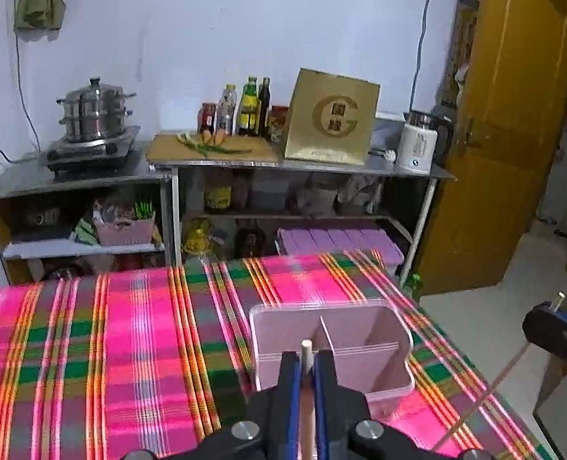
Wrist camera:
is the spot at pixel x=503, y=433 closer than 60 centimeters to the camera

yes

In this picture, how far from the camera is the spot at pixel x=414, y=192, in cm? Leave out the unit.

154.1

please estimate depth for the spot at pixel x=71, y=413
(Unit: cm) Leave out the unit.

31.2

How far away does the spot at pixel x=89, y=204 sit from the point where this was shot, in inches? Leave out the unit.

46.3

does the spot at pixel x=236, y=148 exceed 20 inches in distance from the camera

yes

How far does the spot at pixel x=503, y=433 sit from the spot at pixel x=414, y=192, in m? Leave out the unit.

1.329

